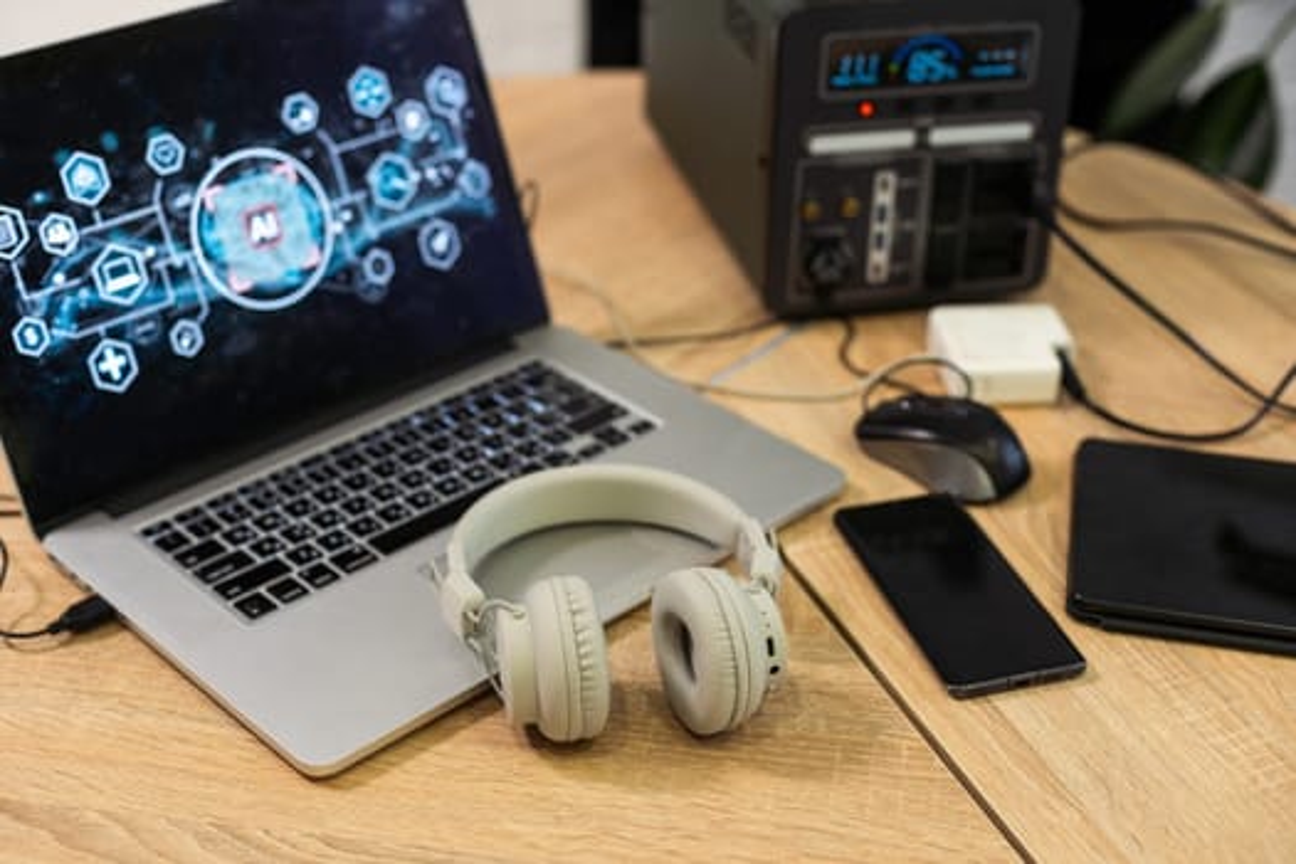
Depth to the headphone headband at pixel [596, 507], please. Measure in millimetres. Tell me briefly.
Roughly 1126 millimeters.
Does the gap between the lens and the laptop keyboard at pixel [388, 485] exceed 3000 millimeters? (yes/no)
No.
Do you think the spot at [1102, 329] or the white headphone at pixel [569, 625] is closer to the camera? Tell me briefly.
That's the white headphone at pixel [569, 625].
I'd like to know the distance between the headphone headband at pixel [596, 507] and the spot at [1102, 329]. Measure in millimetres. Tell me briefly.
My estimate is 385 millimeters.
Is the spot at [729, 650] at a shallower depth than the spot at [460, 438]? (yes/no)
Yes.
